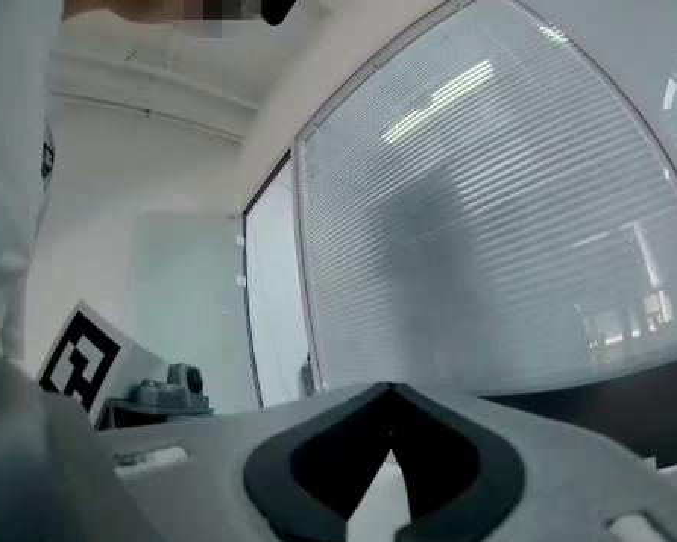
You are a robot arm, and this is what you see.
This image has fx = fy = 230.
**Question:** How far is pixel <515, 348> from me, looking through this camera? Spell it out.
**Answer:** thirty-eight centimetres

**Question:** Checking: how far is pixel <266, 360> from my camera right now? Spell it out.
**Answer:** one hundred fifty-eight centimetres

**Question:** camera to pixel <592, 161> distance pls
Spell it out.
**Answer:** twenty-six centimetres

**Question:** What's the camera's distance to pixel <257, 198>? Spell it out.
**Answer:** one hundred sixty-seven centimetres

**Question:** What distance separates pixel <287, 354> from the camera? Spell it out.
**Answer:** one hundred forty-six centimetres

